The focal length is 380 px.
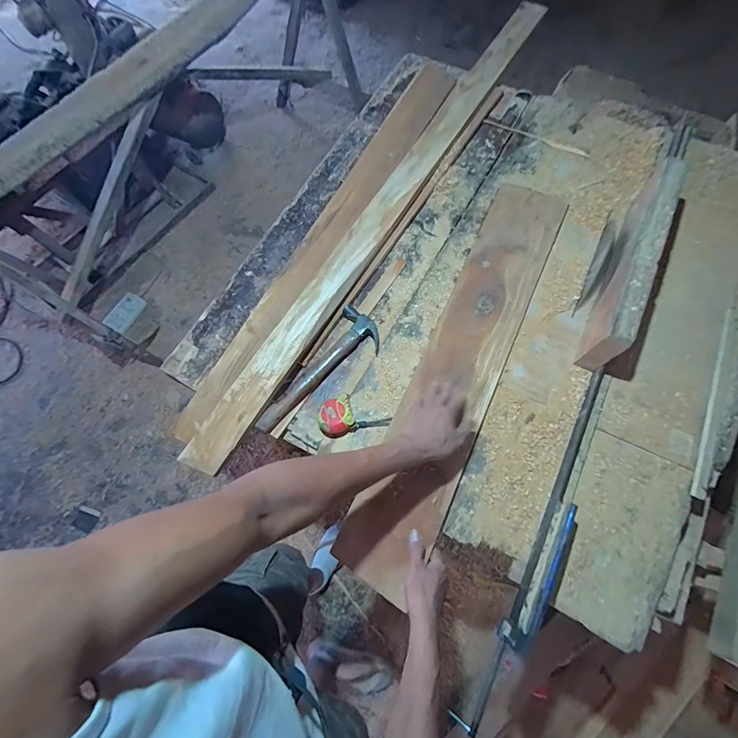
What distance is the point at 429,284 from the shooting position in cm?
87.5

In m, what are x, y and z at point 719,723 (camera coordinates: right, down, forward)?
(1.054, 1.066, 1.090)

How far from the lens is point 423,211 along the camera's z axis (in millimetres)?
954

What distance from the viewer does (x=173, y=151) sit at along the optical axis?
1970mm

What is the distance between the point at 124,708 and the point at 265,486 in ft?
0.663

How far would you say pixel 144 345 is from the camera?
161.1 centimetres

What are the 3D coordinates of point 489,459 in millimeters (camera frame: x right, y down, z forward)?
(237, 179, 730)

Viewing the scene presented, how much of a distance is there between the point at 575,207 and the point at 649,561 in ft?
2.524

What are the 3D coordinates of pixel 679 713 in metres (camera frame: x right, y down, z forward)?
(0.940, 1.042, 1.101)

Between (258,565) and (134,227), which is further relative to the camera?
(134,227)

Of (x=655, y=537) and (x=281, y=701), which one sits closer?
(x=281, y=701)

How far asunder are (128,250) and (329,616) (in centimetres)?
185.3

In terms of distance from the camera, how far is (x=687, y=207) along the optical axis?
35.02 inches

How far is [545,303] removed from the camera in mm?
829

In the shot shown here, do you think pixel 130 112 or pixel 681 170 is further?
pixel 130 112

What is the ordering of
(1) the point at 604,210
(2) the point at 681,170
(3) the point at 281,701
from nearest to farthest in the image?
1. (3) the point at 281,701
2. (2) the point at 681,170
3. (1) the point at 604,210

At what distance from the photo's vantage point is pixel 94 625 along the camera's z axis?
202 mm

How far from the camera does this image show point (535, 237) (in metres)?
0.874

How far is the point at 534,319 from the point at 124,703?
84.3 centimetres

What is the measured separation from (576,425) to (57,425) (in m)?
1.831

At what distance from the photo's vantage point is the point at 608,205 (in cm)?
90.0

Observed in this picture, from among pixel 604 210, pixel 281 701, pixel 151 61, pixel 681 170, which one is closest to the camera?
pixel 281 701

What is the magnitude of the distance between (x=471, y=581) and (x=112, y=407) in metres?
1.537
